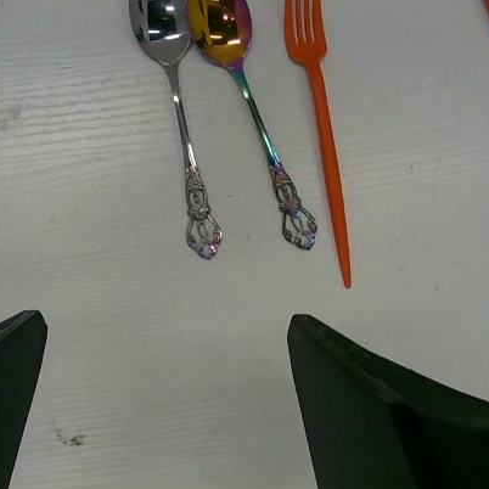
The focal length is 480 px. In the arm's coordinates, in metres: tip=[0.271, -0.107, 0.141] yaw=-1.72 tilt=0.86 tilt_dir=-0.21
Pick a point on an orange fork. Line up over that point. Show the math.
Orange fork: at (303, 24)
Going straight down, the gripper lands at: (159, 292)
Error right in the picture ≈ 0.081 m
Error up in the picture ≈ 0.151 m
Picture right, in the arm's axes = (cos(yaw), sin(yaw)) = (cos(-1.72), sin(-1.72)) = (-0.149, -0.989)
Picture up, in the arm's axes = (-sin(yaw), cos(yaw)) = (0.989, -0.149)
Move = error right × picture right + error up × picture up = 0.081 × (-0.149, -0.989) + 0.151 × (0.989, -0.149) = (0.137, -0.103) m
New position = tip + move = (0.271, -0.107) + (0.137, -0.103) = (0.408, -0.210) m
Distance to move = √(0.137² + (-0.103)²) = 0.171 m
Lined up before the move (within 0.02 m)? 0.171 ≥ 0.02, so no
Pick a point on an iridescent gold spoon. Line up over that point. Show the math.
Iridescent gold spoon: at (217, 6)
Going straight down, the gripper lands at: (159, 292)
Error right in the picture ≈ 0.030 m
Error up in the picture ≈ 0.151 m
Picture right, in the arm's axes = (cos(yaw), sin(yaw)) = (cos(-1.72), sin(-1.72)) = (-0.149, -0.989)
Picture up, in the arm's axes = (-sin(yaw), cos(yaw)) = (0.989, -0.149)
Move = error right × picture right + error up × picture up = 0.030 × (-0.149, -0.989) + 0.151 × (0.989, -0.149) = (0.145, -0.052) m
New position = tip + move = (0.271, -0.107) + (0.145, -0.052) = (0.416, -0.159) m
Distance to move = √(0.145² + (-0.052)²) = 0.154 m
Lined up before the move (within 0.02 m)? 0.154 ≥ 0.02, so no
